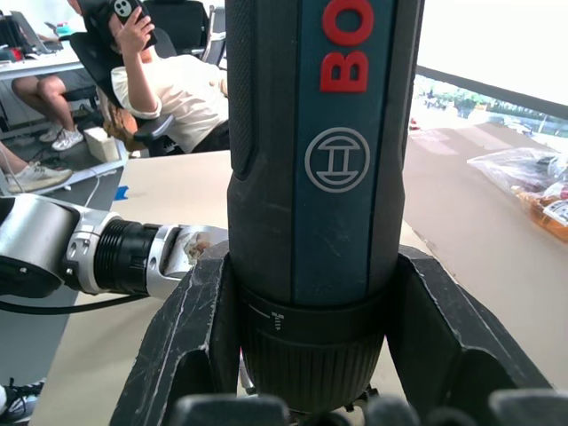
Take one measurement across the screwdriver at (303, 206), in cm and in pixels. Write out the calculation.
True size ≈ 3.5 cm
Edges: (228, 206), (403, 206)
Apparent size = 403 - 228 = 175 px
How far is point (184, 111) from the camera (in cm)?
137.0
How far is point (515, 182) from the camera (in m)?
0.51
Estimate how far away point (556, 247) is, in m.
0.42
